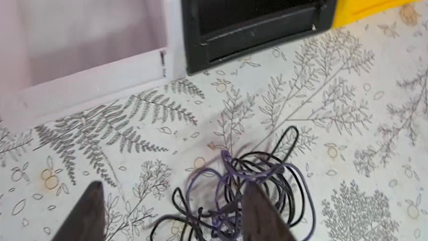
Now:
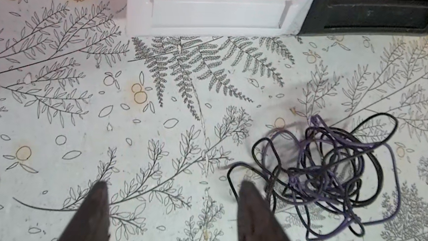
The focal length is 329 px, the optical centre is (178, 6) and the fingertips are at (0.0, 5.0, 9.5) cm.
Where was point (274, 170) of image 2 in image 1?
[199, 215]
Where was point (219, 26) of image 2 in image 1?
[104, 95]
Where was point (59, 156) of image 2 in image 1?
out of view
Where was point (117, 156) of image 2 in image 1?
out of view
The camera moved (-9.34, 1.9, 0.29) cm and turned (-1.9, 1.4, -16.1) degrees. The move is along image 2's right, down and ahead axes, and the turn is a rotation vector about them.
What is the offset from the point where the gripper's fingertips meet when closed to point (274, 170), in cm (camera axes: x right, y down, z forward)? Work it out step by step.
Same point in image 1: (199, 215)
Lens distortion: small
With the camera's turn undone = (199, 215) rotated by (1.9, -1.4, 16.1) degrees = (135, 197)
Shift in x = 135 - 274 = -139 px
Pixels from centre = 135 - 178 = -43 px
Depth = (focal length * move right - pixels from centre * move ahead) / shift = (329 * (-9.34) - (-43) * 0.29) / (-139) = (-3072.86 - (-12.47)) / (-139) = -3060.39 / (-139) = 22.0 cm
Right of the camera ≈ 6.5 cm
Down from the camera ≈ 10.3 cm
Offset = (right, down, depth) - fingertips = (6.5, 10.3, 22.0) - (0.0, 5.0, 9.5) = (6.5, 5.3, 12.5) cm
Is that point where the fingertips would close? no
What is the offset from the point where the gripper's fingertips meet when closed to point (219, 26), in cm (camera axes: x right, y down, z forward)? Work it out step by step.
Same point in image 1: (104, 95)
Lens distortion: small
With the camera's turn undone = (104, 95) rotated by (1.9, -1.4, 16.1) degrees = (76, 59)
Shift in x = 76 - 219 = -143 px
Pixels from centre = 76 - 178 = -102 px
Depth = (focal length * move right - pixels from centre * move ahead) / shift = (329 * (-9.34) - (-102) * 0.29) / (-143) = (-3072.86 - (-29.58)) / (-143) = -3043.28 / (-143) = 21.3 cm
Right of the camera = (x - centre x) * depth / focal length = (219 - 178) * 21.3 / 329 = 2.7 cm
Down from the camera = (y - centre y) * depth / focal length = (26 - 6) * 21.3 / 329 = 1.3 cm
Offset = (right, down, depth) - fingertips = (2.7, 1.3, 21.3) - (0.0, 5.0, 9.5) = (2.7, -3.7, 11.8) cm
Is that point where the fingertips would close? no
